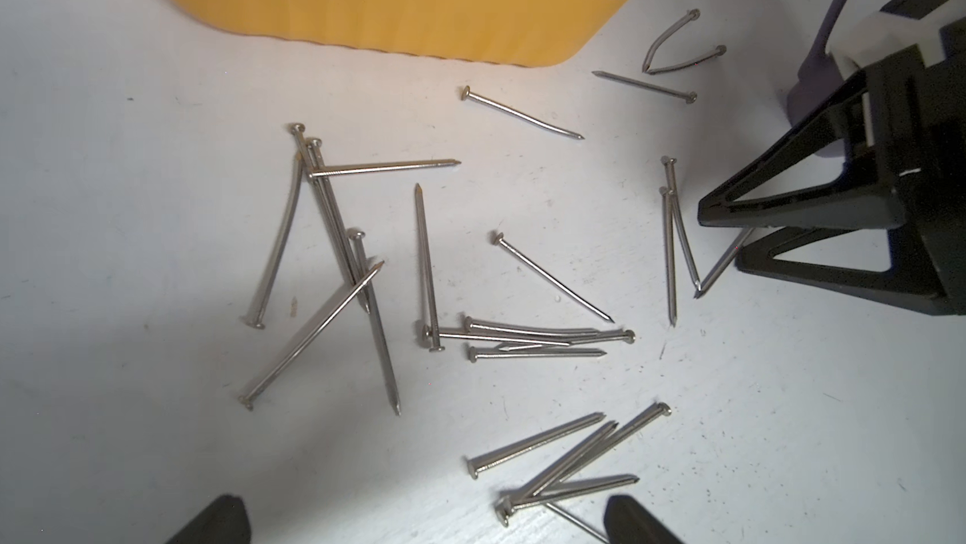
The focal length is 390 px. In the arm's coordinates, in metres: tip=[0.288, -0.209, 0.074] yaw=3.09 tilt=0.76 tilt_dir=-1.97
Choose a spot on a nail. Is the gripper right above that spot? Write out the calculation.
Nail: at (499, 237)
Spot straight below the gripper: (382, 466)
Offset right in the image ≈ 0.053 m
Offset up in the image ≈ 0.095 m
Image right, in the arm's axes = (cos(yaw), sin(yaw)) = (cos(3.09), sin(3.09)) = (-0.999, 0.052)
Image up, in the arm's axes = (-sin(yaw), cos(yaw)) = (-0.052, -0.999)
Move = offset right · image right + offset up · image up = 0.053 · (-0.999, 0.052) + 0.095 · (-0.052, -0.999) = (-0.058, -0.092) m
New position = tip + move = (0.288, -0.209) + (-0.058, -0.092) = (0.230, -0.301) m
Length of the move = √((-0.058)² + (-0.092)²) = 0.109 m
Lined up (within 0.02 m)? 0.109 ≥ 0.02, so no
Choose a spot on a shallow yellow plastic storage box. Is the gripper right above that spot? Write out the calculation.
Shallow yellow plastic storage box: at (521, 11)
Spot straight below the gripper: (382, 466)
Offset right in the image ≈ 0.049 m
Offset up in the image ≈ 0.180 m
Image right, in the arm's axes = (cos(yaw), sin(yaw)) = (cos(3.09), sin(3.09)) = (-0.999, 0.052)
Image up, in the arm's axes = (-sin(yaw), cos(yaw)) = (-0.052, -0.999)
Move = offset right · image right + offset up · image up = 0.049 · (-0.999, 0.052) + 0.180 · (-0.052, -0.999) = (-0.058, -0.177) m
New position = tip + move = (0.288, -0.209) + (-0.058, -0.177) = (0.230, -0.386) m
Length of the move = √((-0.058)² + (-0.177)²) = 0.186 m
Lined up (within 0.02 m)? 0.186 ≥ 0.02, so no
